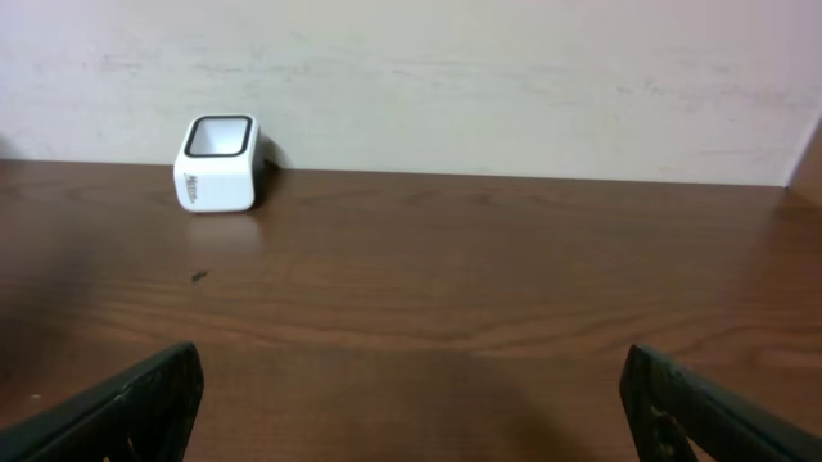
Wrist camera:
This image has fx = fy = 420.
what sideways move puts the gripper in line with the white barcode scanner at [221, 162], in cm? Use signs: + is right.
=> -21.4
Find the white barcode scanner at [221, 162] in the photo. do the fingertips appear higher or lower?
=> lower
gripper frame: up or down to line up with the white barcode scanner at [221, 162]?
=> down
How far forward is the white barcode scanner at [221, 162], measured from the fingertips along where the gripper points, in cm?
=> 38.9
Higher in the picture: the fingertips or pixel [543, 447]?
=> the fingertips
